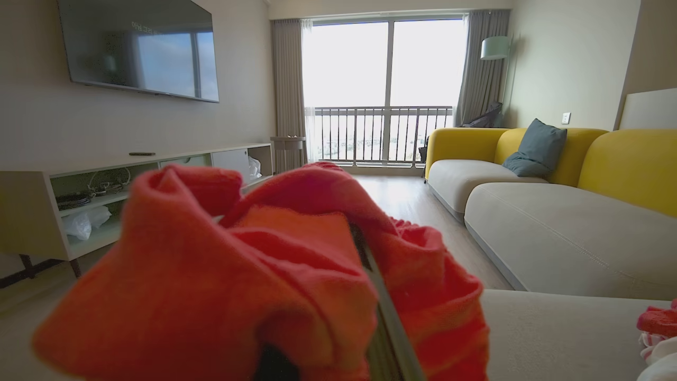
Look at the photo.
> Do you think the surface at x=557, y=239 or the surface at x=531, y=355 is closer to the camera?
surface at x=531, y=355
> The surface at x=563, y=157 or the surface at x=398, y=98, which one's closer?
surface at x=563, y=157
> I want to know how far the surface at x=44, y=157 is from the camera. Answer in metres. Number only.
1.11
